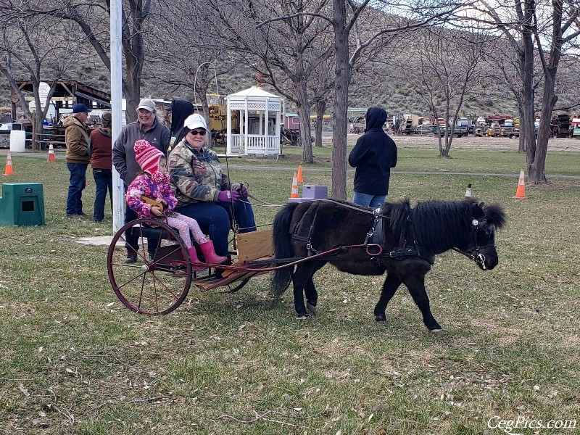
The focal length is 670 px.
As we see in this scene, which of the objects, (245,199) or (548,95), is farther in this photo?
(548,95)

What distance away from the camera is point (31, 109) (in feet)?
168

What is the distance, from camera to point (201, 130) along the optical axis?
624 cm

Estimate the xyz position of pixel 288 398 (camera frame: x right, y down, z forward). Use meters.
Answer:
(-0.01, 1.18, 4.38)

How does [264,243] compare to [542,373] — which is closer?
[542,373]

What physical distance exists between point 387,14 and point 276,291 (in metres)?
9.16

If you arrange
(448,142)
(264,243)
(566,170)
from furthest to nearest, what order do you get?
1. (448,142)
2. (566,170)
3. (264,243)

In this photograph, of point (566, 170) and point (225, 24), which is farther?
point (566, 170)

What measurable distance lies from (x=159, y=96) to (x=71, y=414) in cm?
5029

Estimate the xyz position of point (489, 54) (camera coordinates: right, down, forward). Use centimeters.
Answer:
(735, -602, 2475)

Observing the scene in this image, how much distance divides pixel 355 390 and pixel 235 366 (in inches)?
37.2

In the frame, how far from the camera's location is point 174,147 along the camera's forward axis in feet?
21.4

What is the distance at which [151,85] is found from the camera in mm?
50375

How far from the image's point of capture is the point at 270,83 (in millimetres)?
26516

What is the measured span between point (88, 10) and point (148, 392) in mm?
12130

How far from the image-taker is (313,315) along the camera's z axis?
21.1 ft

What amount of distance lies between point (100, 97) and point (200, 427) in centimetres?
3918

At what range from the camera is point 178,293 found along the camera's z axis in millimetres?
6996

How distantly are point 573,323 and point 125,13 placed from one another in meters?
12.6

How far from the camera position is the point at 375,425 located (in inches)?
158

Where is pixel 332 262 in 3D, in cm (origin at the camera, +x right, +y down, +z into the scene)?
(39, 42, 618)

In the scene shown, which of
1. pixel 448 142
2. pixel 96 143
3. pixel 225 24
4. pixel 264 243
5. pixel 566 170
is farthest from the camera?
pixel 448 142

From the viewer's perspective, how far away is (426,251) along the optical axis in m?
5.78
